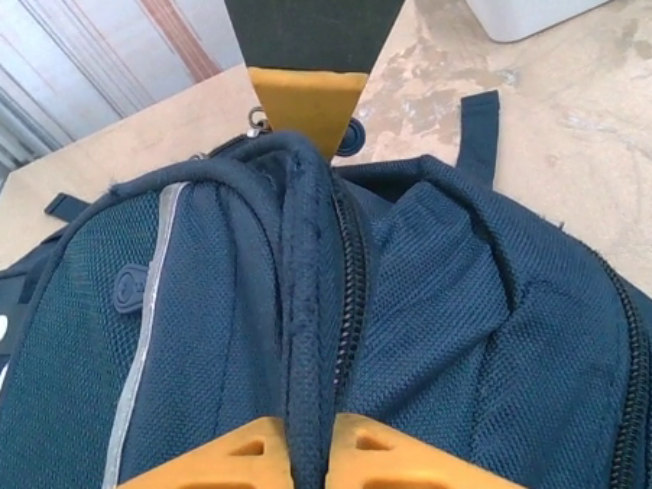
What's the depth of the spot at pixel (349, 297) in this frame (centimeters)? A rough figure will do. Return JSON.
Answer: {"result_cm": 10}
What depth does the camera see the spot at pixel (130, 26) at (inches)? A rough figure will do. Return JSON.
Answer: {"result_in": 23}
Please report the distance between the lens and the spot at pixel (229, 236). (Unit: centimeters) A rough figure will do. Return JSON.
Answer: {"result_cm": 13}
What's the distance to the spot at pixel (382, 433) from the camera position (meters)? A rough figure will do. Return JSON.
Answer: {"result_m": 0.08}
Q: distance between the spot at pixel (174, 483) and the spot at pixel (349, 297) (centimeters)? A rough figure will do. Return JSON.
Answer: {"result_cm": 4}
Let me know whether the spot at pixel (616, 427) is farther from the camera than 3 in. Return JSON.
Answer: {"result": true}
